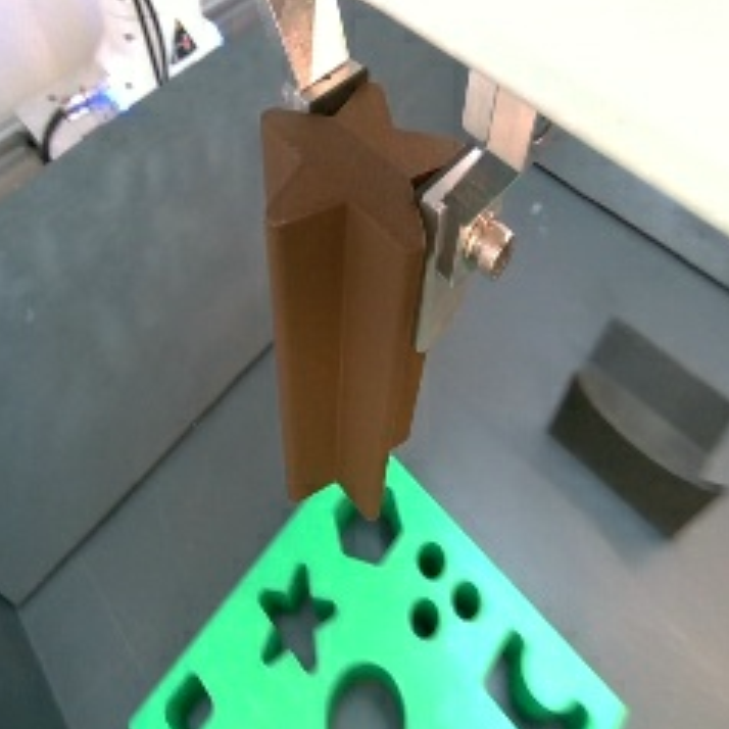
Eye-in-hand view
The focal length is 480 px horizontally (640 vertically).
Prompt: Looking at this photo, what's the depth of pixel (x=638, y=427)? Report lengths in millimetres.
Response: Somewhere near 444 millimetres.

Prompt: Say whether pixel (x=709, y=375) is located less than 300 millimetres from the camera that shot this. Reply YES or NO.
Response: NO

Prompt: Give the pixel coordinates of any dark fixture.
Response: (x=647, y=415)

